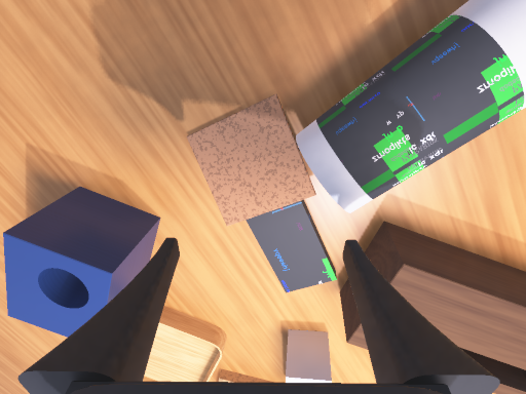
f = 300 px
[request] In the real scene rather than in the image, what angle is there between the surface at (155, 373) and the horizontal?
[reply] 1 degree
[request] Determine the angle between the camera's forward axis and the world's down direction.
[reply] 27 degrees
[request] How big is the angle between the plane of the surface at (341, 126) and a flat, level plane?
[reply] 50 degrees
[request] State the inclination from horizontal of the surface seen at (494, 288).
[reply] 90 degrees
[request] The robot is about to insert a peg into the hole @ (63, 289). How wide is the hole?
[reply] 1.4 inches
